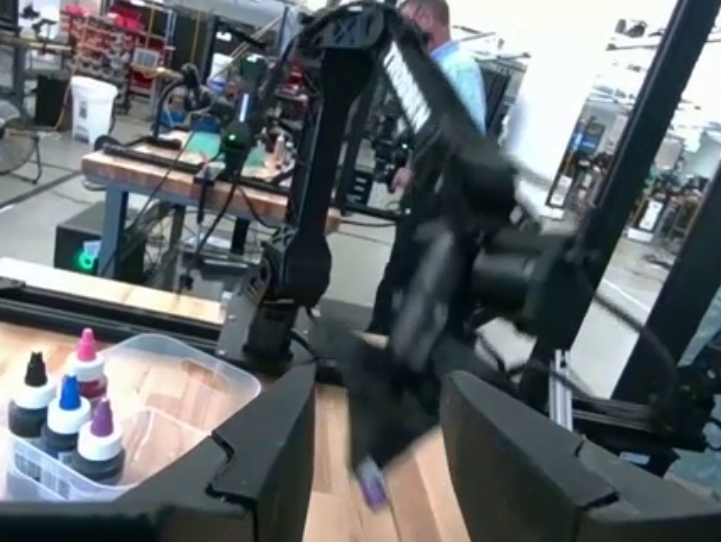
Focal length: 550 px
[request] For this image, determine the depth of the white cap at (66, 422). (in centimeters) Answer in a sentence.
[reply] Looking through the camera, the white cap at (66, 422) is about 38.1 centimeters away.
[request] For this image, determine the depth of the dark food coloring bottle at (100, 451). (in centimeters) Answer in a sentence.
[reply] Looking through the camera, the dark food coloring bottle at (100, 451) is about 36.2 centimeters away.
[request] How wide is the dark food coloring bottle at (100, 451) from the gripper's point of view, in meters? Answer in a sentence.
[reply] From the image, the width of the dark food coloring bottle at (100, 451) is estimated at 0.029 meters.
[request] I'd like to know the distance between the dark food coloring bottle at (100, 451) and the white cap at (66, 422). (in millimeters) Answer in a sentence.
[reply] A string stretched from the dark food coloring bottle at (100, 451) to the white cap at (66, 422) would measure 40 millimeters.
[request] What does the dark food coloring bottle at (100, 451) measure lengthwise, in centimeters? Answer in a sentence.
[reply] The estimate for the length of the dark food coloring bottle at (100, 451) is 4.4 centimeters.
